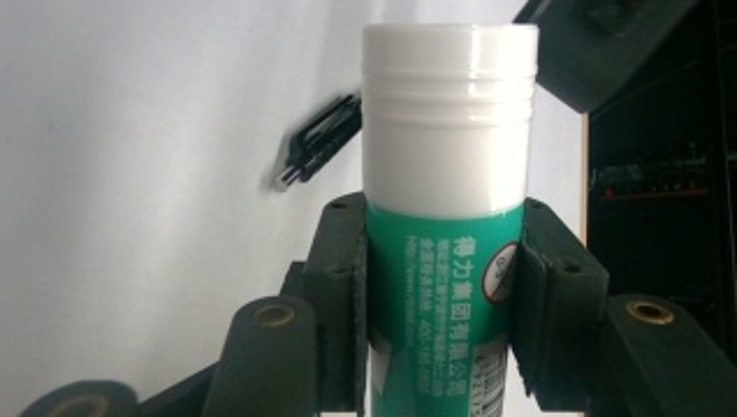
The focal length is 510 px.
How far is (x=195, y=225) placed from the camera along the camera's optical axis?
0.157m

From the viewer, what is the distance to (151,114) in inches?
5.84

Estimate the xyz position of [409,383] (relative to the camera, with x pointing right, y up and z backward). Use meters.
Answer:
(0.007, -0.029, -0.085)

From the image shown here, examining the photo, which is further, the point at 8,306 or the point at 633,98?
the point at 633,98

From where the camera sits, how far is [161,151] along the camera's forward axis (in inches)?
5.89

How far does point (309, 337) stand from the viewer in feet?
0.216

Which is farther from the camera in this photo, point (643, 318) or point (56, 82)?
point (56, 82)

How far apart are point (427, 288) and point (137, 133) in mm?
105

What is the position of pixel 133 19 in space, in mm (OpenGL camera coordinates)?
(-67, 54, -146)

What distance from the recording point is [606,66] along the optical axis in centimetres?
10.0

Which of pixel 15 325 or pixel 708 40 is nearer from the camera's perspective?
pixel 15 325

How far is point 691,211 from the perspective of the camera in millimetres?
1553

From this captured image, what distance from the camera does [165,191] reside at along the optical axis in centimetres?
15.0

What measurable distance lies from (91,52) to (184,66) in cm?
2.7

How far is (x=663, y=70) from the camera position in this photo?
1.241 m

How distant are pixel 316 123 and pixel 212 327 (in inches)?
3.31

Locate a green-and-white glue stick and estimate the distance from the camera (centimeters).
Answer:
(448, 137), 7.2 centimeters

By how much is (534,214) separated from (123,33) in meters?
0.123
